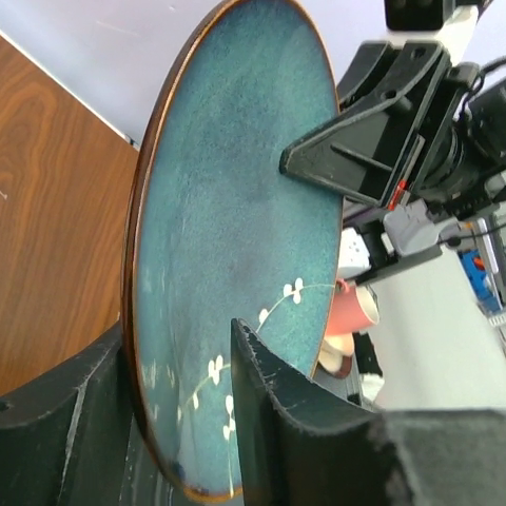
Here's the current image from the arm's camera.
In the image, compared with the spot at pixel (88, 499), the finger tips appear higher.
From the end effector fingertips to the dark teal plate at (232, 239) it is 5.5 centimeters.
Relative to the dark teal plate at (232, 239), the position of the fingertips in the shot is lower.
